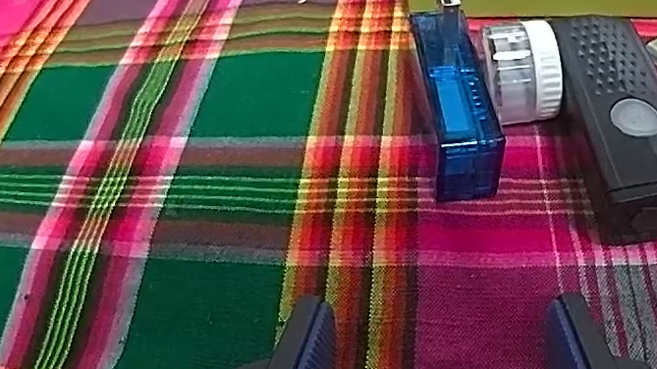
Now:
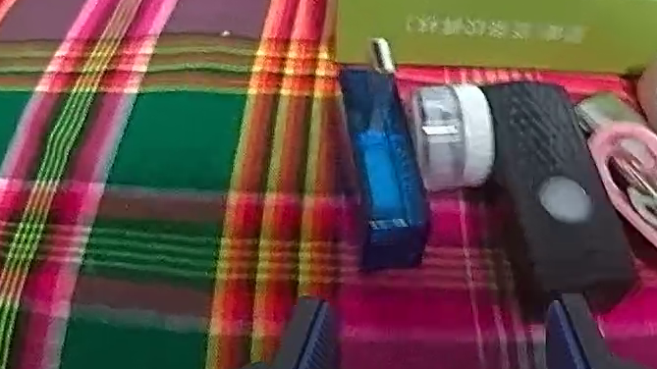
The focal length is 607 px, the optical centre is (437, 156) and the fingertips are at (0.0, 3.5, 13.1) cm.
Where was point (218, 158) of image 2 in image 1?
[297, 107]
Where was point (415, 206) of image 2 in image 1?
[489, 133]
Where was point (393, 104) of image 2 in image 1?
[463, 42]
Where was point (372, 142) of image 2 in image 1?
[444, 76]
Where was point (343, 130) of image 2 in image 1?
[418, 76]
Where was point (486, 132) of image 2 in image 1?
[556, 65]
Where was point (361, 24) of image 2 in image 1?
out of view
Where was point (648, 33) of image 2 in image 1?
out of view
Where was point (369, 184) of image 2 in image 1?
[442, 117]
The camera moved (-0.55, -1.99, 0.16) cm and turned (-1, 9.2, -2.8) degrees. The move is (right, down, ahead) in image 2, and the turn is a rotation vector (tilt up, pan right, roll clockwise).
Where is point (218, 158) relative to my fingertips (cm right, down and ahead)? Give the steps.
Match in image 1: (297, 107)
Lens distortion: small
With the camera's turn undone = (297, 107) rotated by (1, -9.2, 2.8) degrees = (192, 84)
Disparity in y = 84 - 158 = -74 px
Pixels from centre = 84 - 156 = -72 px
Depth = (focal length * move down - pixels from centre * move ahead) / disparity = (607 * (-1.99) - (-72) * 0.16) / (-74) = (-1207.93 - (-11.52)) / (-74) = -1196.41 / (-74) = 16.2 cm
Right of the camera ≈ -6.1 cm
Down from the camera ≈ 0.1 cm
Offset = (right, down, depth) - fingertips = (-6.1, 0.1, 16.2) - (0.0, 3.5, 13.1) = (-6.1, -3.4, 3.1) cm
Between the fingers? no
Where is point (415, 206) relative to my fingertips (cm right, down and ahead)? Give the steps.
Match in image 1: (489, 133)
Lens distortion: small
With the camera's turn undone = (489, 133) rotated by (1, -9.2, 2.8) degrees = (393, 123)
Disparity in y = 123 - 206 = -83 px
Pixels from centre = 123 - 156 = -33 px
Depth = (focal length * move down - pixels from centre * move ahead) / disparity = (607 * (-1.99) - (-33) * 0.16) / (-83) = (-1207.93 - (-5.28)) / (-83) = -1202.65 / (-83) = 14.5 cm
Right of the camera = (x - centre x) * depth / focal length = (415 - 437) * 14.5 / 607 = -0.5 cm
Down from the camera = (y - centre y) * depth / focal length = (206 - 156) * 14.5 / 607 = 1.2 cm
Offset = (right, down, depth) - fingertips = (-0.5, 1.2, 14.5) - (0.0, 3.5, 13.1) = (-0.5, -2.3, 1.4) cm
Between the fingers? no
